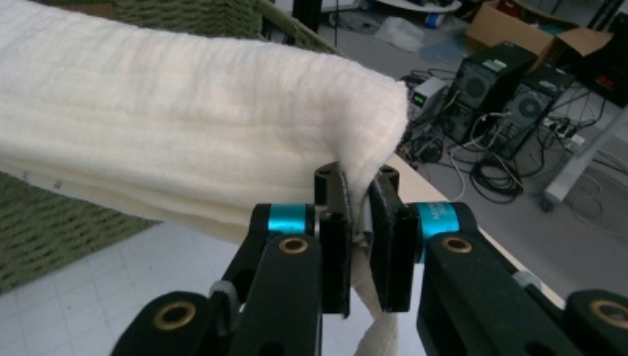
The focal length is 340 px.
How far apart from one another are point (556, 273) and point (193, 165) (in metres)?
1.39

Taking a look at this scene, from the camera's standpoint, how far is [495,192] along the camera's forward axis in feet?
4.55

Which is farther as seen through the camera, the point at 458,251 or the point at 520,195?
the point at 520,195

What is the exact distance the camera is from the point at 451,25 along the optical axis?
263.7 centimetres

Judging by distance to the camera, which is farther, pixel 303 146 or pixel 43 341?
pixel 43 341

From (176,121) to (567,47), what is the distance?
2610mm

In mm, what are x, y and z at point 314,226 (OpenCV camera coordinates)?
(0, 12, 84)

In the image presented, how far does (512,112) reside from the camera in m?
1.42

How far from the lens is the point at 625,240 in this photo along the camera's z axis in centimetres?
130.3

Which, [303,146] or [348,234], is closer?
[348,234]

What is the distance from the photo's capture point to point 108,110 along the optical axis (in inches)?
5.74

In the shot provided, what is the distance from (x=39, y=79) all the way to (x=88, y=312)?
0.18m

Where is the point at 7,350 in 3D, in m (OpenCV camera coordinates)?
(-0.207, 0.116, 0.231)

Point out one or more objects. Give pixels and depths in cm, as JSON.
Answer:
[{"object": "basket", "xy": [57, 232], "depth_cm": 25.0}, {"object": "towel", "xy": [182, 124], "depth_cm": 14.4}]

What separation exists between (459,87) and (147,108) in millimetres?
1524

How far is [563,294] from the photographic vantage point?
1106 mm

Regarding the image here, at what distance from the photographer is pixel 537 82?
54.09 inches

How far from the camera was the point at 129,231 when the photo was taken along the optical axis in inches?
11.59
